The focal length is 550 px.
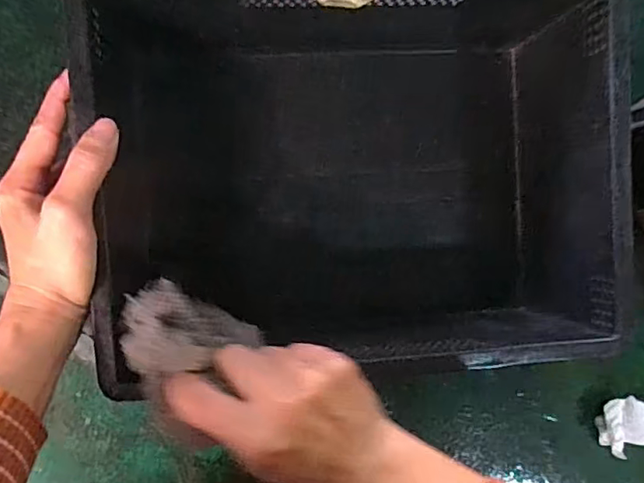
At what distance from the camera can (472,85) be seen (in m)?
0.455

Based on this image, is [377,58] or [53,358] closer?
[53,358]

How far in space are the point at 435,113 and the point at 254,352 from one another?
0.260 m

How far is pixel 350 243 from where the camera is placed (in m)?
0.453

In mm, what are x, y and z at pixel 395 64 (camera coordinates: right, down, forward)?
(56, -135, 436)

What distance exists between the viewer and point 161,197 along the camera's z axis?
410 mm

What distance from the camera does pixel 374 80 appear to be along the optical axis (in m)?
0.434

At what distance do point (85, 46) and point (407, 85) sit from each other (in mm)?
239

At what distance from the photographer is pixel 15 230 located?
298 millimetres

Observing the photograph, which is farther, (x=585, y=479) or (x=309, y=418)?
(x=585, y=479)

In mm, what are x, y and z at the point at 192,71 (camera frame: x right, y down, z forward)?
(-93, -121, 399)

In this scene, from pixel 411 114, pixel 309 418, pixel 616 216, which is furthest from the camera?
pixel 411 114

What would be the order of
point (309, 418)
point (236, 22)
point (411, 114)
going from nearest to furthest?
point (309, 418) → point (236, 22) → point (411, 114)

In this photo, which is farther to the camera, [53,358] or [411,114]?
[411,114]

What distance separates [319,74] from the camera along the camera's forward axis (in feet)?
1.384

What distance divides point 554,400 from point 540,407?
0.014 metres

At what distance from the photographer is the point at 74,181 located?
28.8 cm

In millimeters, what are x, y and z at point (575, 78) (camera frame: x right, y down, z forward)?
(174, -111, 393)

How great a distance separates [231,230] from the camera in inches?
16.96

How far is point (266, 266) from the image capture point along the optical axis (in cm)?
43.9

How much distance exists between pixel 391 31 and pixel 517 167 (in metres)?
0.150

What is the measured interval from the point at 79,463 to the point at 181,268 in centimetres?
17.5

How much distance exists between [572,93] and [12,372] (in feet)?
1.282
